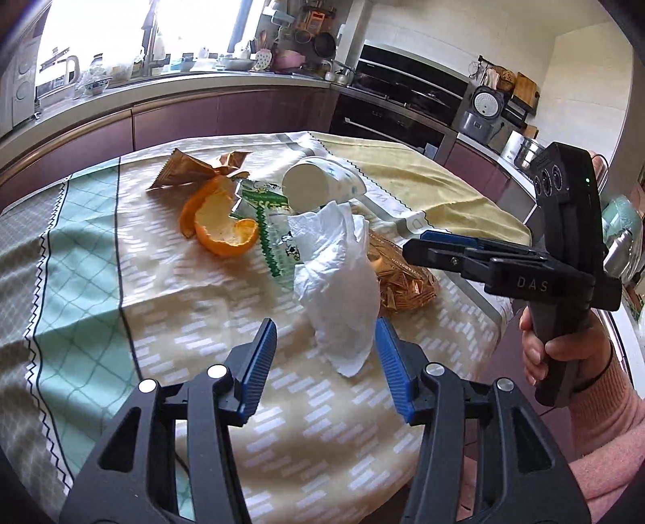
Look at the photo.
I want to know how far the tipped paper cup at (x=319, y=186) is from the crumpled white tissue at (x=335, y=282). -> About 4.9 inches apart.
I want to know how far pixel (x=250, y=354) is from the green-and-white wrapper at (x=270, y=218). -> About 4.2 inches apart.
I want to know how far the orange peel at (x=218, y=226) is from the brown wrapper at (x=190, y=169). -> About 3.0 inches apart.
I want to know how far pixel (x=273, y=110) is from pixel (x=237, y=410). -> About 48.4 inches apart.
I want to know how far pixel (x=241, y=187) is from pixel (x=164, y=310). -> About 5.0 inches apart.
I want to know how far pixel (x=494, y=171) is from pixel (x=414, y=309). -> About 63.2 inches apart.
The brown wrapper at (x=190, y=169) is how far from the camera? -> Its depth is about 7.6 inches.
